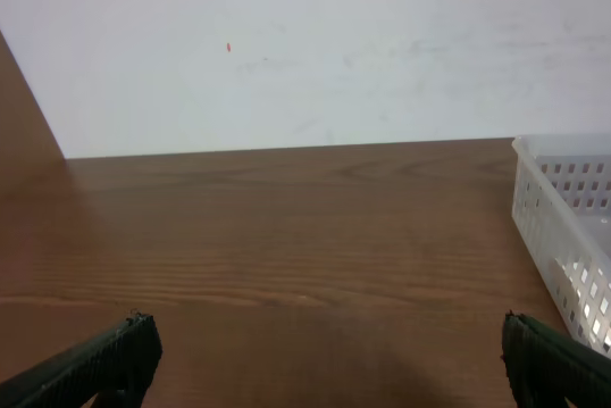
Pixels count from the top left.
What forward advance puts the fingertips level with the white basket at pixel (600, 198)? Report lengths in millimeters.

277

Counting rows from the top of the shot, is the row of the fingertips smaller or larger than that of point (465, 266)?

larger

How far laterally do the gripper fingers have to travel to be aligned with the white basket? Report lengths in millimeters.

right by 287

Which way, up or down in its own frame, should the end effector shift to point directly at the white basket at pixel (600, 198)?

down

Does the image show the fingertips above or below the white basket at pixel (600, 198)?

below

